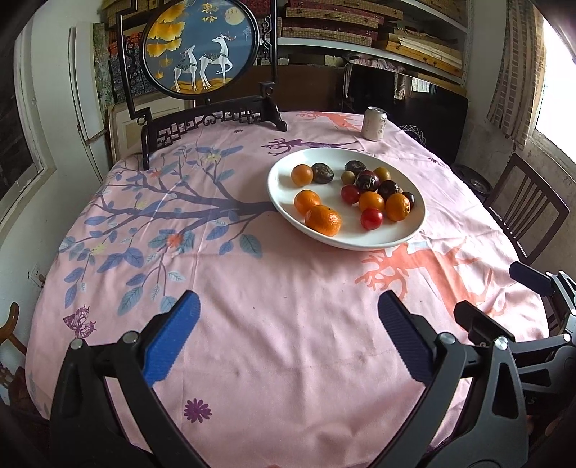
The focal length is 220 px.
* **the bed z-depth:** bed not visible
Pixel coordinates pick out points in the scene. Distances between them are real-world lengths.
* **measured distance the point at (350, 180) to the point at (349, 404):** 326 mm
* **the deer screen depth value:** 370 mm
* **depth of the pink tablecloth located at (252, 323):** 209 mm
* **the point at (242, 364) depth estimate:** 178 mm
